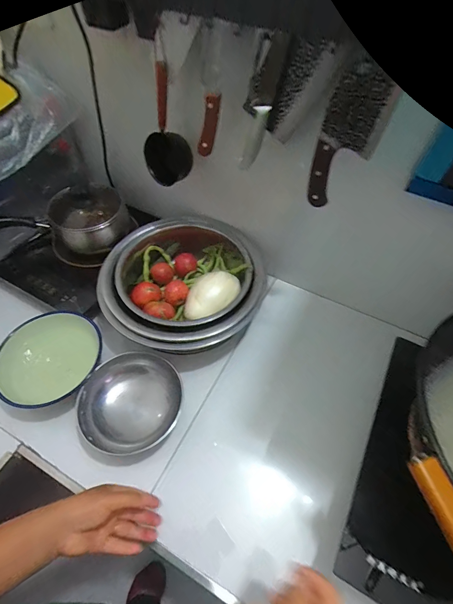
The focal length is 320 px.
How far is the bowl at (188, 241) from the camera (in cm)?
71.5
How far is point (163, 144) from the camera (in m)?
0.527
